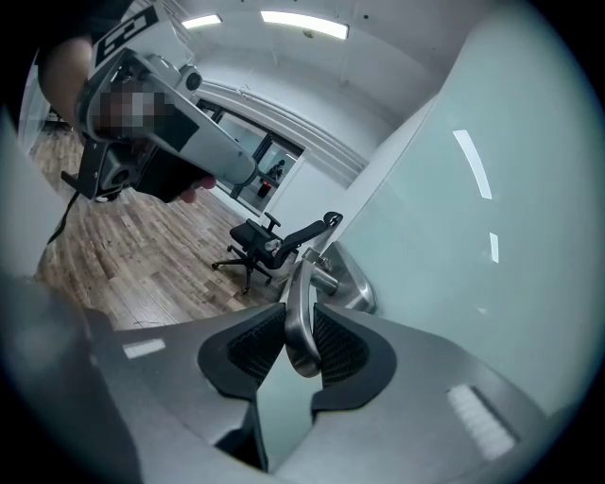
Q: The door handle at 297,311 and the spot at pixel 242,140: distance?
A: 3.2 m
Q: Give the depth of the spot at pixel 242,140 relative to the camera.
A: 2.3 m
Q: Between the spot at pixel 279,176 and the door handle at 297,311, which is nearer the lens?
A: the door handle at 297,311
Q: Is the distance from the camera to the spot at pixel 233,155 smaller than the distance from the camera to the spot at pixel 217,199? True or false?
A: true
